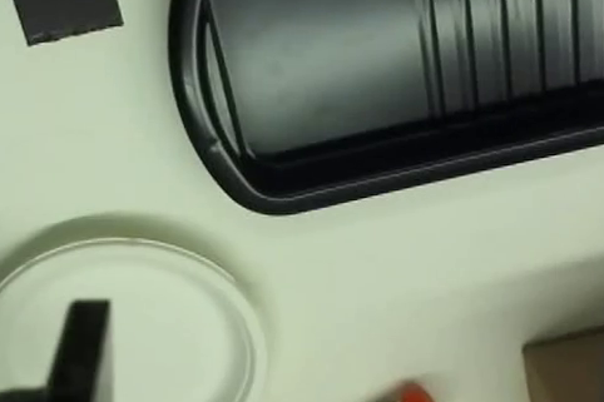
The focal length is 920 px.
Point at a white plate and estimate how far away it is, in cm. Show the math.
Location: (183, 386)
Opposite edges: (0, 283), (256, 395)
Span in the image = √((256 - 0)² + (395 - 283)²) = 279 px
Physical span ≈ 16.9 cm
Depth = focal length × physical span / span in the image = 920 × 16.9 / 279 = 55.7 cm
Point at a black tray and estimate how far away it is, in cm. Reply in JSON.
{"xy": [440, 26], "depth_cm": 45.6}
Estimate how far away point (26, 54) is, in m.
0.47
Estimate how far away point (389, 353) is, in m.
0.56
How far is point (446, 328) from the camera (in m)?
0.56
